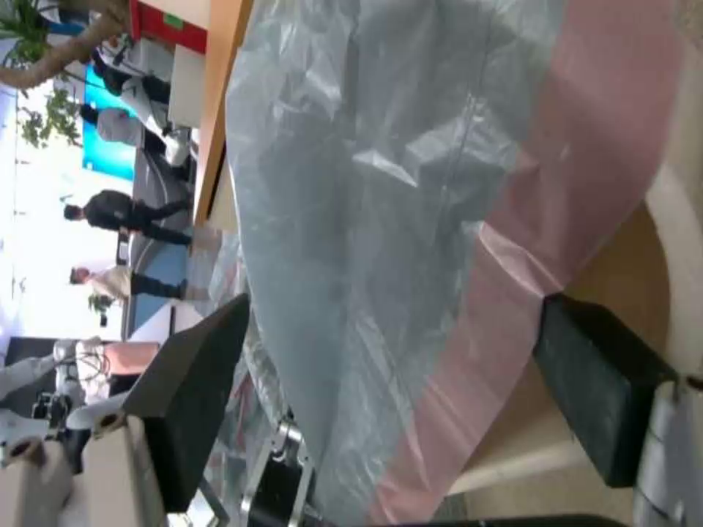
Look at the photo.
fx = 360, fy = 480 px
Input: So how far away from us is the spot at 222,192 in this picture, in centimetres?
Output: ~45.8 centimetres.
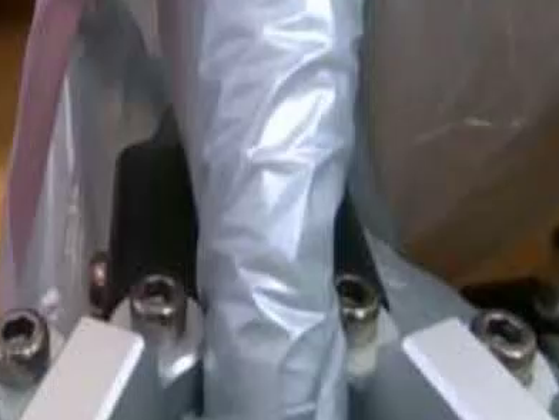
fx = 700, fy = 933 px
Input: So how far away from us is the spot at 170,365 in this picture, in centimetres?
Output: ~9.8 centimetres.
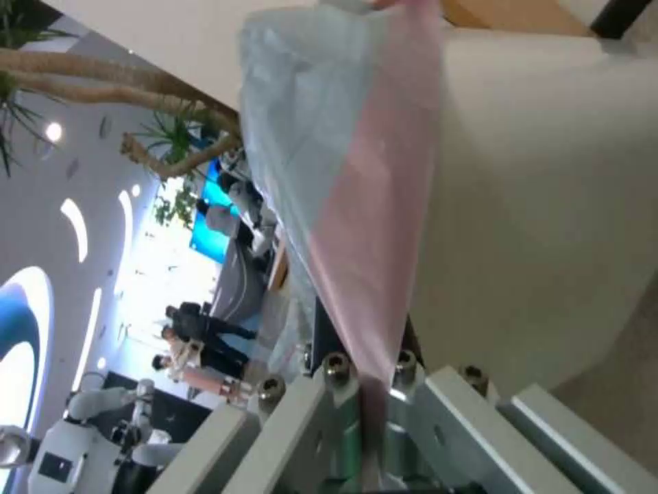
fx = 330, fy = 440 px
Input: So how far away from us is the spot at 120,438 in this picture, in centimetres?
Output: ~168.4 centimetres.
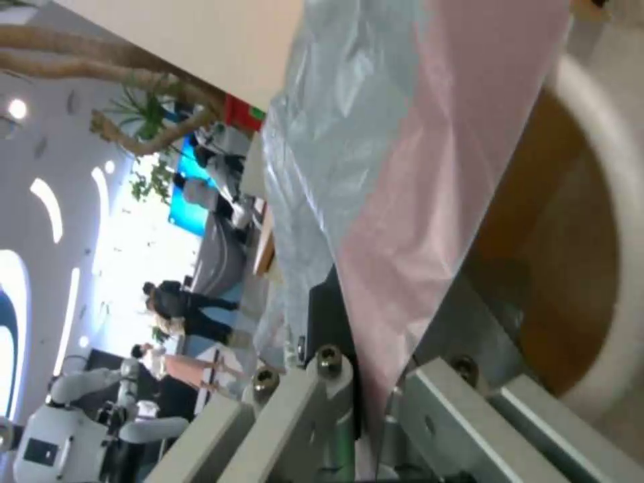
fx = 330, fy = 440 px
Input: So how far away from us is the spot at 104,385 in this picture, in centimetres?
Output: ~177.6 centimetres.
